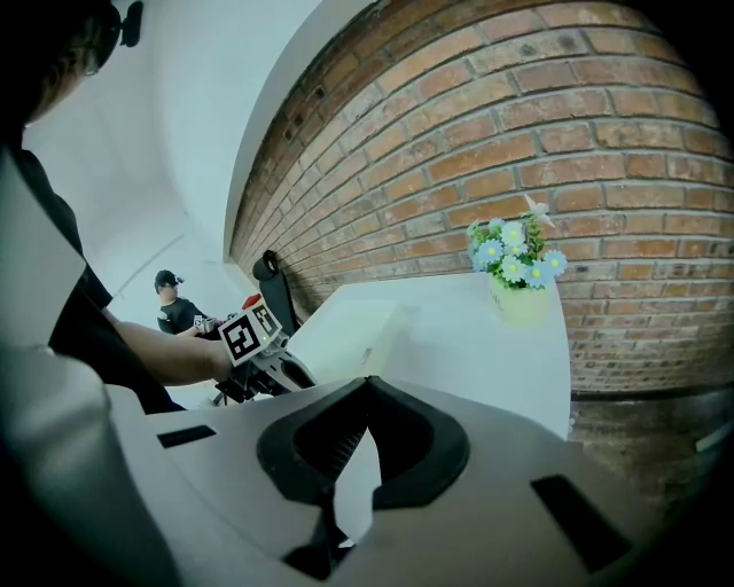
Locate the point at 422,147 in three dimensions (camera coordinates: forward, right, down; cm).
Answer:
(31.0, 12.2, -32.5)

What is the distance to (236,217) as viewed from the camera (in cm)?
109.9

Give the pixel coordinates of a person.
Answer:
(176,304)

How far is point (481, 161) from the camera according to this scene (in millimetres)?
266

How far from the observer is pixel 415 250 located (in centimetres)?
51.0

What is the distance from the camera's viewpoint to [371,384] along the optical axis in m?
0.094

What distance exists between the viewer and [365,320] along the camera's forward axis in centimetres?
53.0

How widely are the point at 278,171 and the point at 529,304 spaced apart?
2.929ft

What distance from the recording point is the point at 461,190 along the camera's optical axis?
33.0cm

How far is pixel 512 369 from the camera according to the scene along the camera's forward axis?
0.698 feet

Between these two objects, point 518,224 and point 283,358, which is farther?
point 283,358

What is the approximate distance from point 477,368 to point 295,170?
790 mm

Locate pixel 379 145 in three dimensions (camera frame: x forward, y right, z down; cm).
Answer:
(35.3, 2.8, -36.7)

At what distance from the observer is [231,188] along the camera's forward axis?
0.610m

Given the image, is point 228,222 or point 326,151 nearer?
point 326,151

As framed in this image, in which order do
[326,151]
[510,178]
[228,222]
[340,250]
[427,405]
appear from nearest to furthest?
[427,405] < [510,178] < [326,151] < [340,250] < [228,222]

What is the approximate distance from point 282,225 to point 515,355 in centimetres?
102.2

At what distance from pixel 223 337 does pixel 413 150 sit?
1.711 feet

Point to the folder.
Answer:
[345,334]
